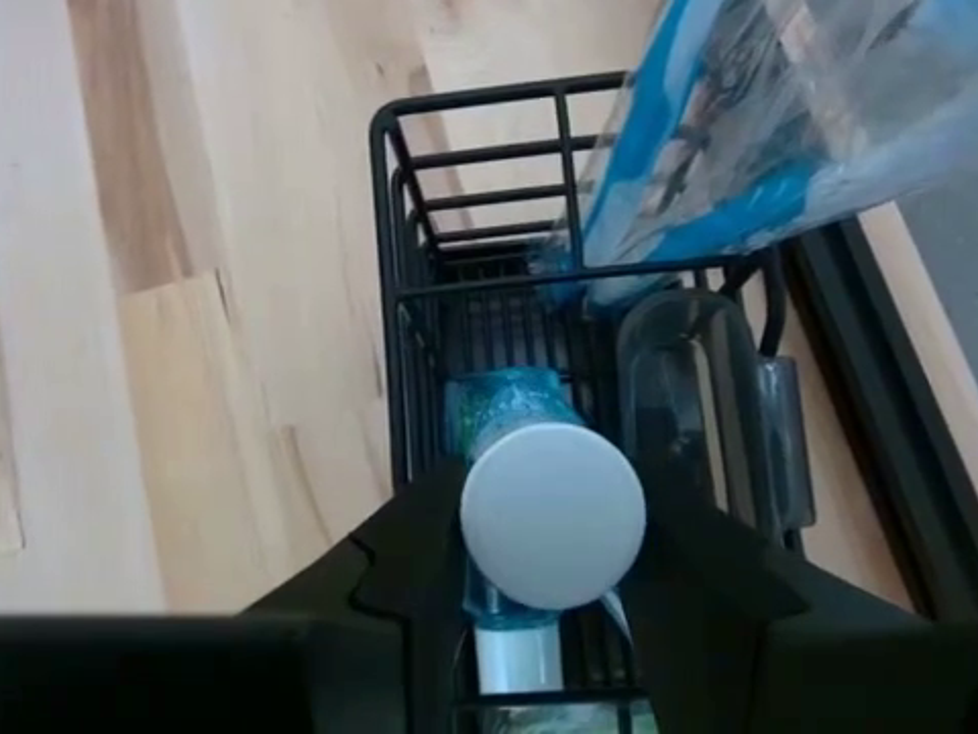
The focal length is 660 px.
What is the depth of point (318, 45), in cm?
24.9
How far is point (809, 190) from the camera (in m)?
0.089
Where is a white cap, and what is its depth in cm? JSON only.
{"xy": [553, 508], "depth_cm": 8.0}
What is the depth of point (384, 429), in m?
0.220
